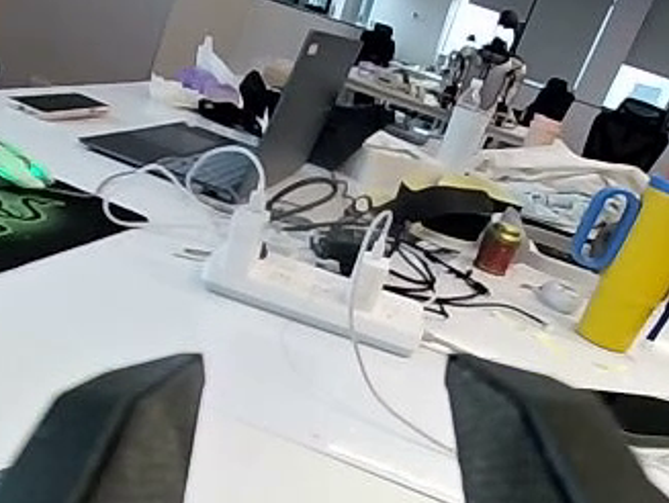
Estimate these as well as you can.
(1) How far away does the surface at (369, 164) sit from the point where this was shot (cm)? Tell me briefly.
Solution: 123.0 cm.
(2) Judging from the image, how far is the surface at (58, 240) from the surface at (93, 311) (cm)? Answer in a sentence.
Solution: That's roughly 14.0 cm.
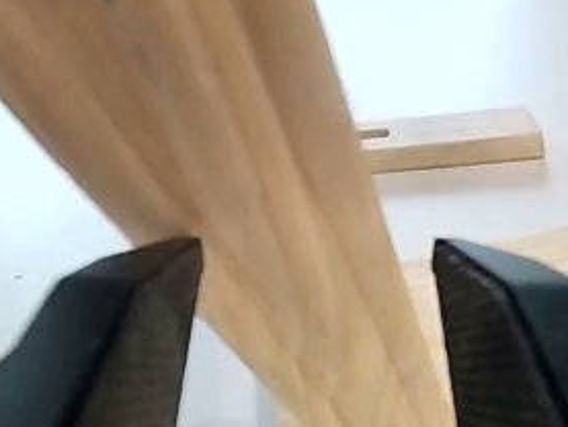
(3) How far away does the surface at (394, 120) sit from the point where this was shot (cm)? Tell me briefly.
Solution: 41.5 cm.
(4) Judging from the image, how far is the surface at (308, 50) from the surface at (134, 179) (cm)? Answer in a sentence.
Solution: That's roughly 3.7 cm.
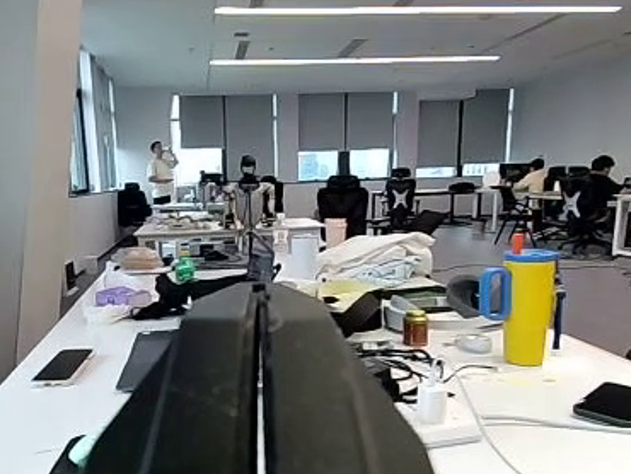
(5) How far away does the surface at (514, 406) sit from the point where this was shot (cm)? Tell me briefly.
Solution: 82.1 cm.
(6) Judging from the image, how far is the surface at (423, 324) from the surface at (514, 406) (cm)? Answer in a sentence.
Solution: That's roughly 30.3 cm.
